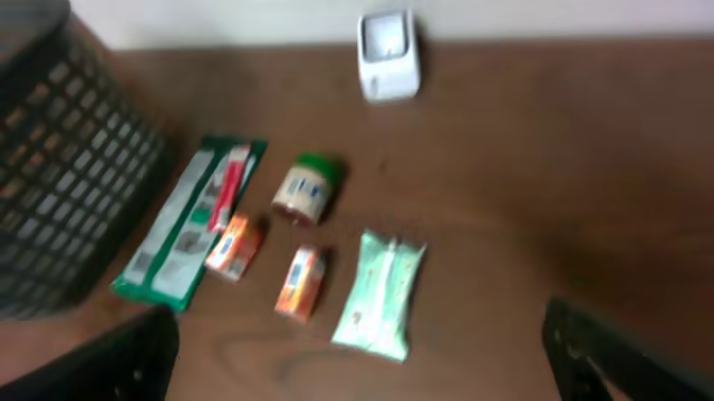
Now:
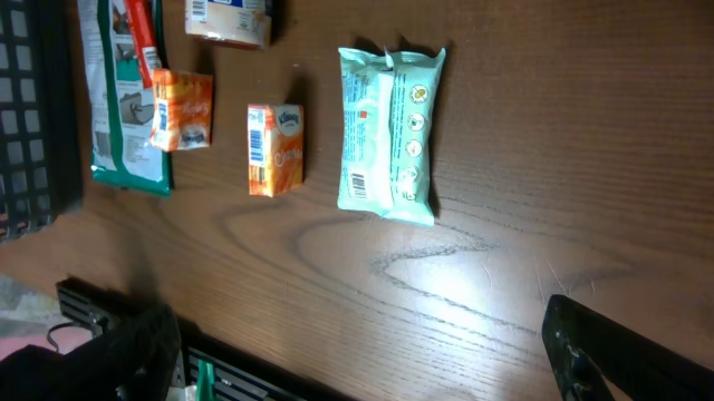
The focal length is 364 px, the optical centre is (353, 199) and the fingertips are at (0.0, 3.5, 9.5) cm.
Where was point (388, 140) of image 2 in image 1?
[383, 291]
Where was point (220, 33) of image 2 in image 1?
[296, 207]
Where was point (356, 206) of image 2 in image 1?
[347, 340]
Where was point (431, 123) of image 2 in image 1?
[412, 285]
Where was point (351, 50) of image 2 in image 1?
[370, 235]
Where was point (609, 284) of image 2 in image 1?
out of view
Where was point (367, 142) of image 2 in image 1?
[369, 289]
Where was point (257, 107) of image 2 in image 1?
[305, 250]
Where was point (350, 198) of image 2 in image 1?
[346, 332]
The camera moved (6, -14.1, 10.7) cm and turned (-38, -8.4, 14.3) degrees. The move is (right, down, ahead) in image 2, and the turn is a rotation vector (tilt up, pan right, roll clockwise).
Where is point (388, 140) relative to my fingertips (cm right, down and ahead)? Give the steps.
Same point in image 1: (383, 291)
Lens distortion: small
Without the rotation = (383, 291) rotated by (38, 8.4, -14.3) degrees = (434, 20)
Disparity in y = 20 - 140 = -120 px
Pixels from centre = 20 - 199 = -179 px
Depth = (focal length * move down - pixels from centre * move ahead) / disparity = (364 * (-14.1) - (-179) * 10.7) / (-120) = (-5132.4 - (-1915.3)) / (-120) = -3217.1 / (-120) = 26.8 cm
Right of the camera = (x - centre x) * depth / focal length = (388 - 353) * 26.8 / 364 = 2.6 cm
Down from the camera = (y - centre y) * depth / focal length = (140 - 199) * 26.8 / 364 = -4.3 cm
Offset = (right, down, depth) - fingertips = (2.6, -4.3, 26.8) - (0.0, 3.5, 9.5) = (2.6, -7.8, 17.3) cm
Between the fingers? no
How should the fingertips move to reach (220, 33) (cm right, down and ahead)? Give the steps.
Same point in image 1: (296, 207)
Lens distortion: small
Without the rotation = (296, 207) rotated by (38, 8.4, -14.3) degrees = (314, -56)
Disparity in x = 314 - 220 = 94 px
Pixels from centre = 314 - 353 = -39 px
Depth = (focal length * move right - pixels from centre * move ahead) / disparity = (364 * 6 - (-39) * 10.7) / 94 = (2184 - (-417.3)) / 94 = 2601.3 / 94 = 27.7 cm
Right of the camera ≈ -10.3 cm
Down from the camera ≈ -12.7 cm
Offset = (right, down, depth) - fingertips = (-10.3, -12.7, 27.7) - (0.0, 3.5, 9.5) = (-10.3, -16.2, 18.2) cm
Between the fingers? no
